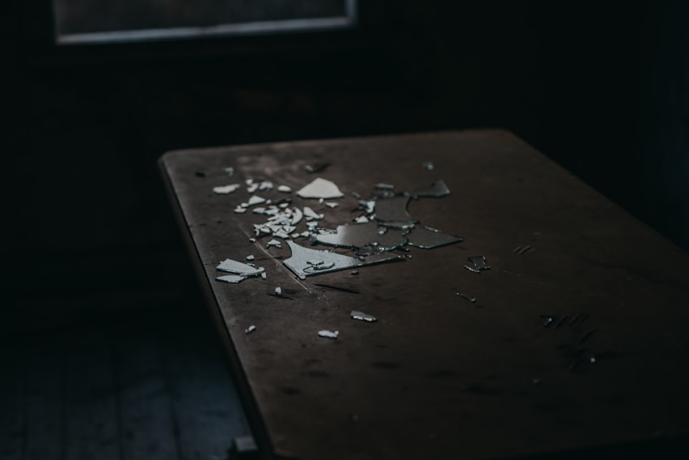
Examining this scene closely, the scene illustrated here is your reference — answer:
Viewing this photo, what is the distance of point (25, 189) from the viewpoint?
9.31 ft

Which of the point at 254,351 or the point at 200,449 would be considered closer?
the point at 254,351

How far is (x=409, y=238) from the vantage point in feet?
5.40

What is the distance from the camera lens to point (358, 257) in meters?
1.57

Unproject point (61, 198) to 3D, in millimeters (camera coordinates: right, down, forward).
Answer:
(-915, -101, 2882)

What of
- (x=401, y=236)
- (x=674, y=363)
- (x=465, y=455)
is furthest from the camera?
(x=401, y=236)

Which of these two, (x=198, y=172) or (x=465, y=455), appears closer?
(x=465, y=455)

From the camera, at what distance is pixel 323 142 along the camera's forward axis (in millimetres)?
2260

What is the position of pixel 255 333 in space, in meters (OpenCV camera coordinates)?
(-0.13, 0.15, 1.30)

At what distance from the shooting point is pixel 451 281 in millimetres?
1469

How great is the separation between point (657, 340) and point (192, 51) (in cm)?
196

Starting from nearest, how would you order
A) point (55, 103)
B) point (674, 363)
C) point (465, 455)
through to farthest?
point (465, 455) → point (674, 363) → point (55, 103)

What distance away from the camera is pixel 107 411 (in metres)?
2.44

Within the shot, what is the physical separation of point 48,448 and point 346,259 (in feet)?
3.80

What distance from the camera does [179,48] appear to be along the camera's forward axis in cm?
283

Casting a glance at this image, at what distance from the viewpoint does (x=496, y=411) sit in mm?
1111

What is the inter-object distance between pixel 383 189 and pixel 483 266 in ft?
1.46

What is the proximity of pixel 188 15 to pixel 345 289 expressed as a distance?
23.5 feet

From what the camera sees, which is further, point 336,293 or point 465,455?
point 336,293

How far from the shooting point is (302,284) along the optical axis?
1456 millimetres

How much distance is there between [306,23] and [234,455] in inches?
58.3

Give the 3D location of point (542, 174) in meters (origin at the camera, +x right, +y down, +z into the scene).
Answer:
(0.45, -0.13, 2.02)

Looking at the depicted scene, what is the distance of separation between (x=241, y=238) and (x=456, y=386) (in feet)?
2.00
